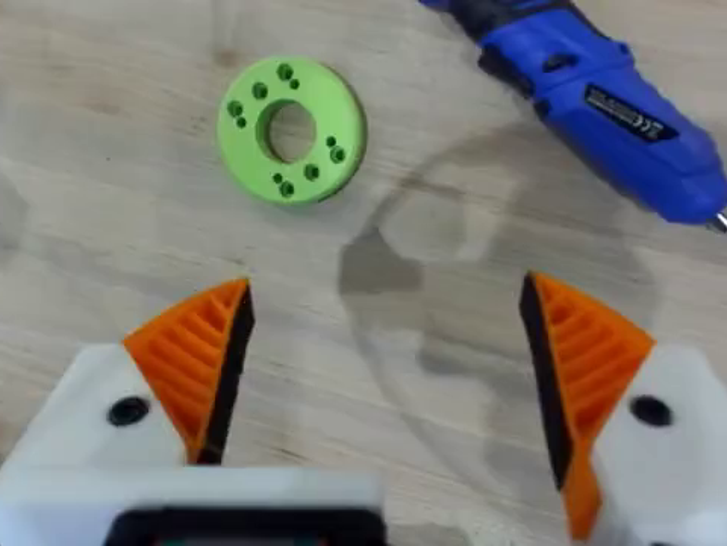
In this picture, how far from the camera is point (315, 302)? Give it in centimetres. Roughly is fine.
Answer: Approx. 37 centimetres.
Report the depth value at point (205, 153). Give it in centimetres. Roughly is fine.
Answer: Approx. 37 centimetres.
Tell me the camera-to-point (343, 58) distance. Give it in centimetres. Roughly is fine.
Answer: Approx. 34 centimetres.
